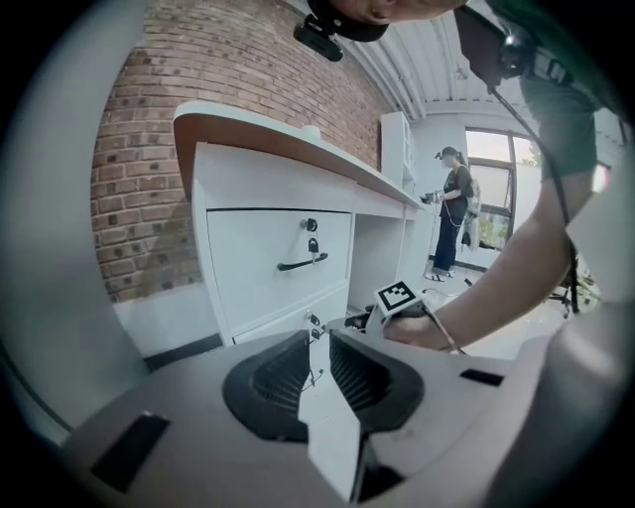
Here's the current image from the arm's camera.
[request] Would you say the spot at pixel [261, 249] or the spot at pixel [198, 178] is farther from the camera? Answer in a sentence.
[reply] It's the spot at pixel [261, 249].
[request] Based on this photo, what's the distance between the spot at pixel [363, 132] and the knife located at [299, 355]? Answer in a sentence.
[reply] I don't see any knife in this image.
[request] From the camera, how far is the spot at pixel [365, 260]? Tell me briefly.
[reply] Estimated at 902 millimetres.
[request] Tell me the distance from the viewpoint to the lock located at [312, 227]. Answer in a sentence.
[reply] I'd estimate 234 millimetres.
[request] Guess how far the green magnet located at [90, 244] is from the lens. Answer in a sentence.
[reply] This image doesn't seem to have a green magnet in it.
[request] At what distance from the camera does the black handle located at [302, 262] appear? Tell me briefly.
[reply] Maybe 245 millimetres.
